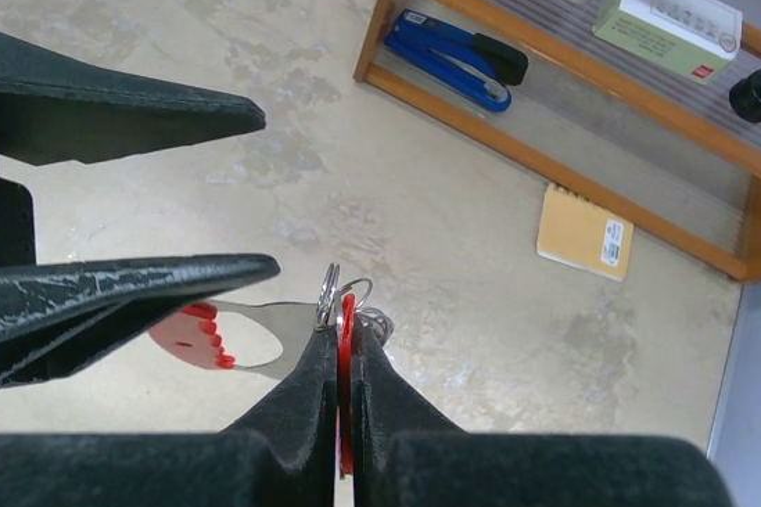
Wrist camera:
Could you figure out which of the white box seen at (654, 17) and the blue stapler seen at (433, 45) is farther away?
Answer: the blue stapler
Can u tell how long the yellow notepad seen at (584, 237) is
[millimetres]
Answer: 106 millimetres
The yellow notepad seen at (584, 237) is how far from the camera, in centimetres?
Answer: 58.2 centimetres
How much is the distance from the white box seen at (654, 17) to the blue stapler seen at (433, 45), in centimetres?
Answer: 21.4 centimetres
